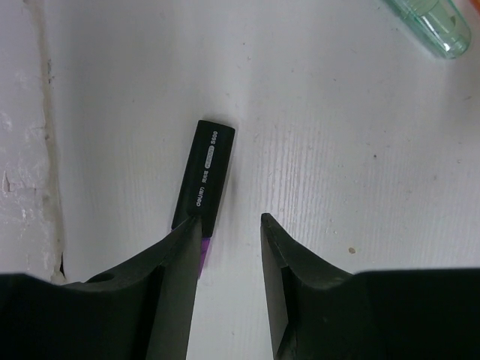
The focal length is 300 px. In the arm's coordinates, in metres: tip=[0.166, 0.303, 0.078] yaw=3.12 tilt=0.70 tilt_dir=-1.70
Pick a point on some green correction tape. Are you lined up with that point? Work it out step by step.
Green correction tape: at (436, 20)
Spot straight below the gripper: (227, 197)
Gap right in the image ≈ 0.127 m
Gap up in the image ≈ 0.108 m
Image right, in the arm's axes = (cos(yaw), sin(yaw)) = (cos(3.12), sin(3.12)) = (-1.000, 0.022)
Image up, in the arm's axes = (-sin(yaw), cos(yaw)) = (-0.022, -1.000)
Move = gap right × image right + gap up × image up = 0.127 × (-1.000, 0.022) + 0.108 × (-0.022, -1.000) = (-0.129, -0.105) m
New position = tip + move = (0.166, 0.303) + (-0.129, -0.105) = (0.037, 0.198) m
Length of the move = √((-0.129)² + (-0.105)²) = 0.166 m
Lined up (within 0.02 m)? 0.166 ≥ 0.02, so no
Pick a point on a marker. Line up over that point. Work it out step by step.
Marker: at (208, 157)
Spot straight below the gripper: (227, 197)
Gap right in the image ≈ -0.012 m
Gap up in the image ≈ 0.028 m
Image right, in the arm's axes = (cos(yaw), sin(yaw)) = (cos(3.12), sin(3.12)) = (-1.000, 0.022)
Image up, in the arm's axes = (-sin(yaw), cos(yaw)) = (-0.022, -1.000)
Move = gap right × image right + gap up × image up = -0.012 × (-1.000, 0.022) + 0.028 × (-0.022, -1.000) = (0.011, -0.028) m
New position = tip + move = (0.166, 0.303) + (0.011, -0.028) = (0.177, 0.275) m
Length of the move = √(0.011² + (-0.028)²) = 0.030 m
Lined up to begin with (within 0.02 m)? 0.030 ≥ 0.02, so no
